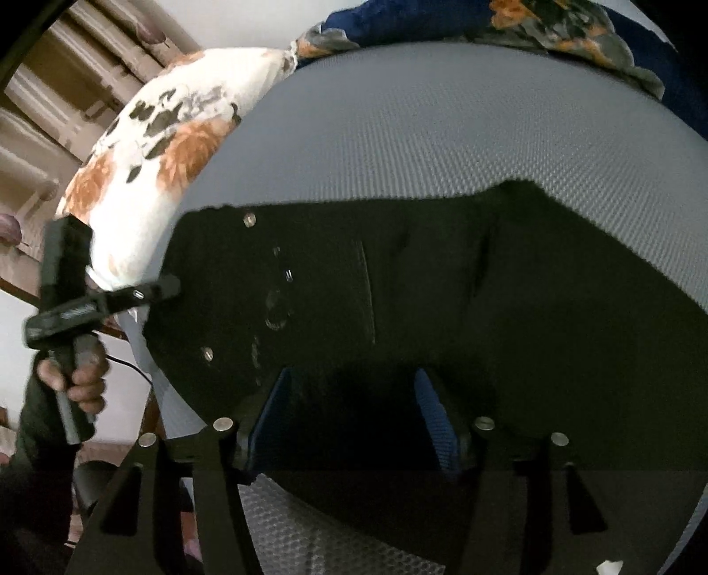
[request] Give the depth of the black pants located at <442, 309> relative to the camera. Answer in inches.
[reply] 6.1in
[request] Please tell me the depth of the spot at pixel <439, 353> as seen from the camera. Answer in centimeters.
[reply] 14.9cm
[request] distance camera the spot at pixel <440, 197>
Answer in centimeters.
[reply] 18.3cm
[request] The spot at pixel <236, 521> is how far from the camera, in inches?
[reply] 1.7in
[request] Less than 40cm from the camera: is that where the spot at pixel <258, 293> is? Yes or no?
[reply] Yes
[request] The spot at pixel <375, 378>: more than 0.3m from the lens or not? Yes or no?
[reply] No
